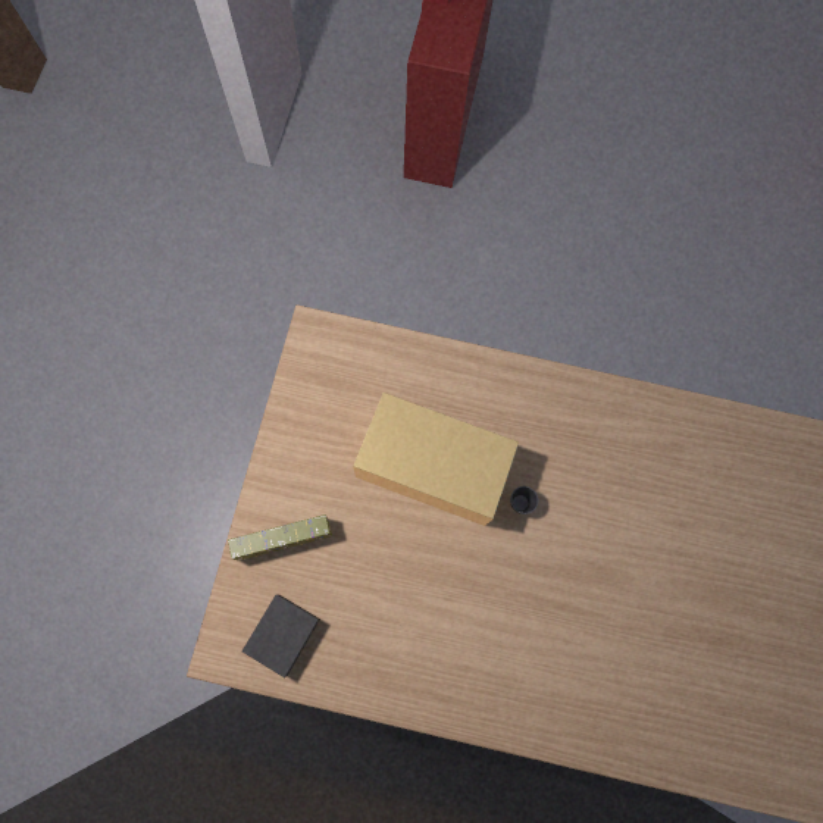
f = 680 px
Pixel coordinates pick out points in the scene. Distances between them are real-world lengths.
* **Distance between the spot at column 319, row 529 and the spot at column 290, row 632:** 17.0 cm
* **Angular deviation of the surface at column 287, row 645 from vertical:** 90°
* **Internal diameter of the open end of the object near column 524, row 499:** 4.4 cm
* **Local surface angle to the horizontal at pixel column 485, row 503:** 0°
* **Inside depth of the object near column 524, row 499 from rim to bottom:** 3.7 cm
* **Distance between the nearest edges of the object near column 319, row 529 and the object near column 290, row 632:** 7.2 cm
